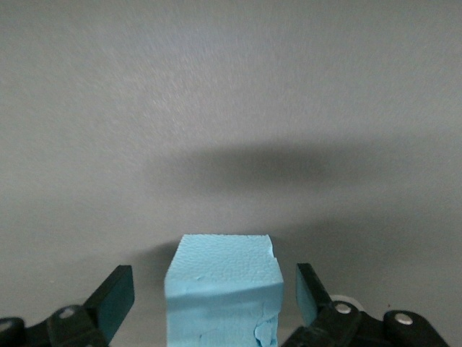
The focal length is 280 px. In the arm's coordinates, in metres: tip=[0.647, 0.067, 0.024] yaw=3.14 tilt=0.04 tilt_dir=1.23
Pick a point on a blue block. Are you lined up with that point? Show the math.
Blue block: pixel (224, 278)
Spot straight below the gripper: (215, 282)
Error right in the image ~ 0.007 m
Error up in the image ~ 0.016 m
Image right, in the arm's axes = (cos(yaw), sin(yaw)) = (cos(3.14), sin(3.14)) = (-1.000, 0.002)
Image up, in the arm's axes = (-sin(yaw), cos(yaw)) = (-0.002, -1.000)
Move = error right * image right + error up * image up = 0.007 * (-1.000, 0.002) + 0.016 * (-0.002, -1.000) = (-0.007, -0.016) m
New position = tip + move = (0.647, 0.067) + (-0.007, -0.016) = (0.640, 0.051) m
Length of the move = sqrt((-0.007)**2 + (-0.016)**2) = 0.017 m
Lined up (within 0.02 m)? 0.017 < 0.02, so yes
